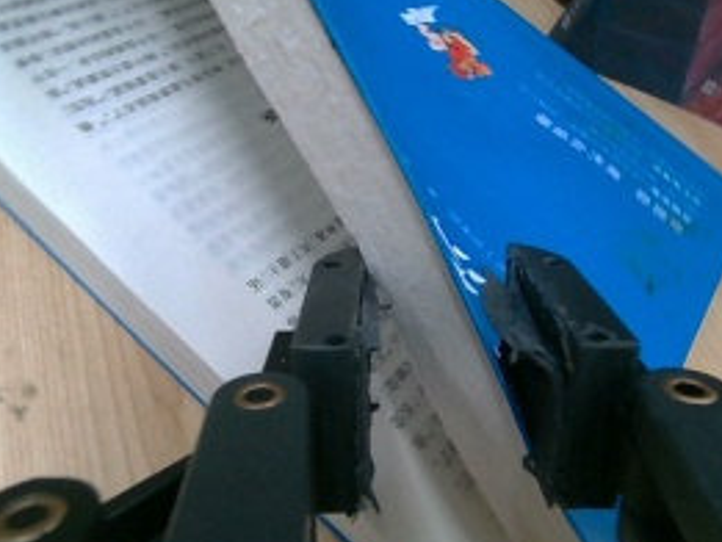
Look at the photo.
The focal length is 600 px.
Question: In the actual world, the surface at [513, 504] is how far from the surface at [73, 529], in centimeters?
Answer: 6.3 cm

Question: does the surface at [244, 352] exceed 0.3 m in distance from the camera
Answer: no

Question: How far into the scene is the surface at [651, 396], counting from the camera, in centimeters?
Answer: 6.6 cm

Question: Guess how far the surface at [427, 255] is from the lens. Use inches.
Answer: 3.6 in

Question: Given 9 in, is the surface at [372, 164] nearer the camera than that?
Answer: yes

